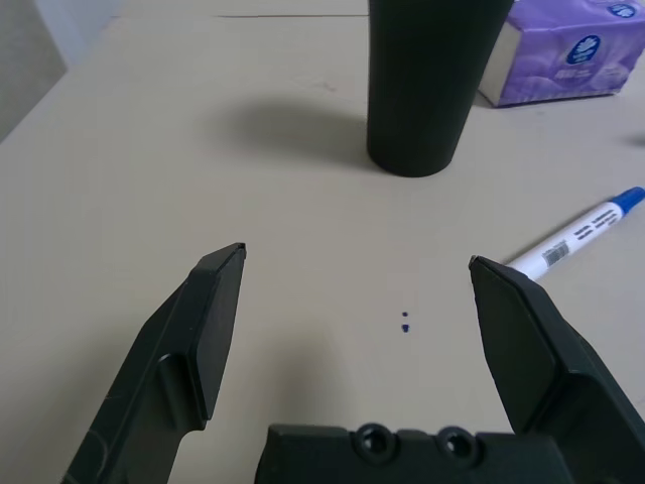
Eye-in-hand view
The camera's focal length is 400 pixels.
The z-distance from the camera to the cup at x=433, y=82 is 21.1 cm.
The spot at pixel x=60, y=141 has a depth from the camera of 30.1 cm.
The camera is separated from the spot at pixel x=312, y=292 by 20.8 cm.
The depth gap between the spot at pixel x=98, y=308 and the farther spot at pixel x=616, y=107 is 12.4 cm.
